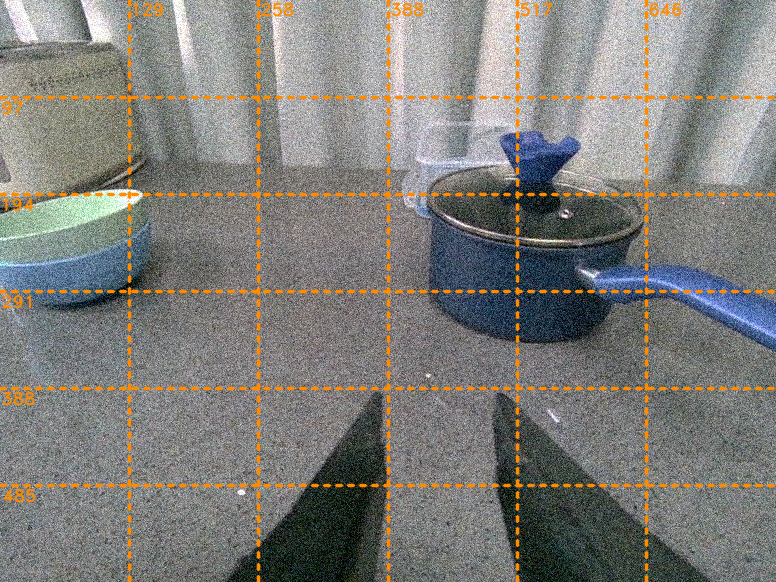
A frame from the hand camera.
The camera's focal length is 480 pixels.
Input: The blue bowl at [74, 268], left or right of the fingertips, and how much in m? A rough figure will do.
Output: 0.26 m left.
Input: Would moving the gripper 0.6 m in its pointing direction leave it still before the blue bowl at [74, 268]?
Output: No.
